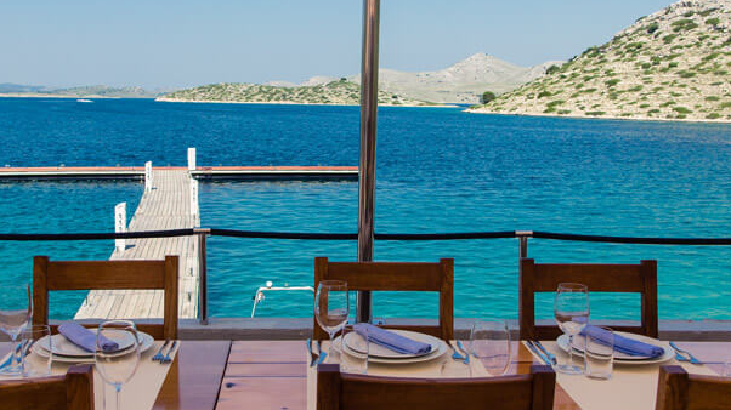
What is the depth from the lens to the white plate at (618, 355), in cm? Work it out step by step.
Opposite edges: (557, 348), (674, 350)
Real span across the view ≈ 32.4 cm
Span in the image = sqrt((674 - 557)^2 + (350 - 348)^2) = 117 px
Focal length ≈ 780 px
Depth = focal length * real span / span in the image = 780 * 32.4 / 117 = 216.0 cm
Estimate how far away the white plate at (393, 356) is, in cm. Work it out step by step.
Opposite edges: (338, 347), (448, 347)
Real span across the view ≈ 29.3 cm
Span in the image = 448 - 338 = 110 px
Depth = focal length * real span / span in the image = 780 * 29.3 / 110 = 207.8 cm
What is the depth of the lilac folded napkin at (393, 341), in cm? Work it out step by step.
Opposite edges: (354, 326), (430, 353)
Real span across the view ≈ 22.1 cm
Span in the image = sqrt((430 - 354)^2 + (353 - 326)^2) = 81 px
Depth = focal length * real span / span in the image = 780 * 22.1 / 81 = 212.8 cm
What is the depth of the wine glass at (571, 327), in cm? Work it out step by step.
Opposite edges: (572, 282), (572, 373)
Real span across the view ≈ 25.0 cm
Span in the image = 373 - 282 = 91 px
Depth = focal length * real span / span in the image = 780 * 25.0 / 91 = 214.3 cm
